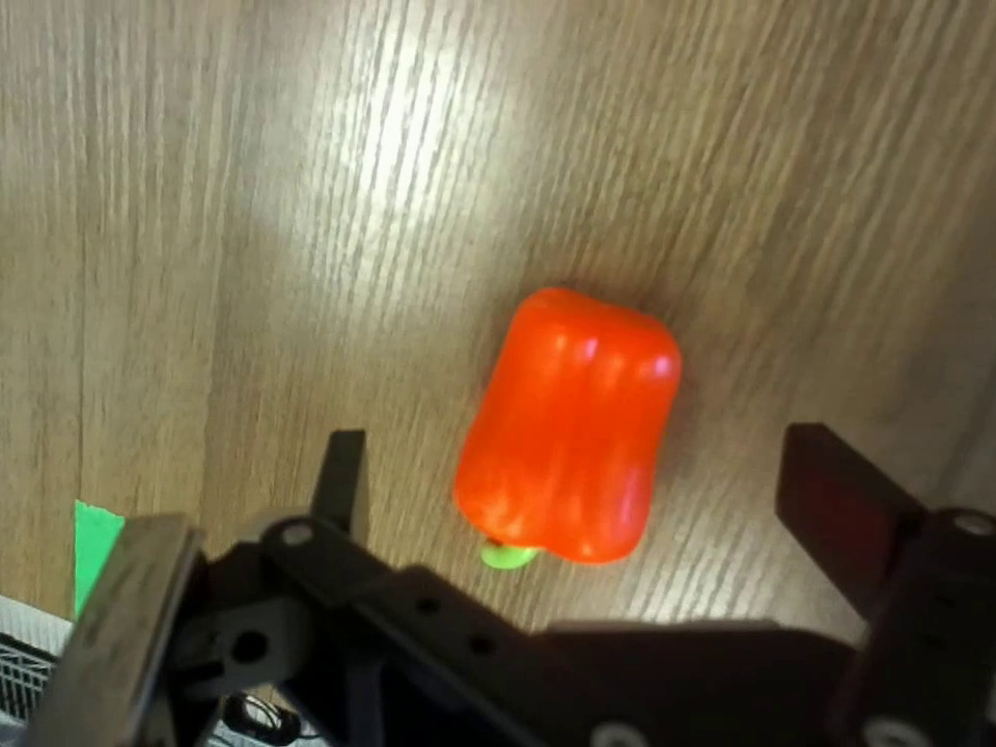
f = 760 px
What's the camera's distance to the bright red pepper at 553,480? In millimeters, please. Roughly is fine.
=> 176 mm
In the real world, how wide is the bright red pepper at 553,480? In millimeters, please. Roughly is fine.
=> 43 mm
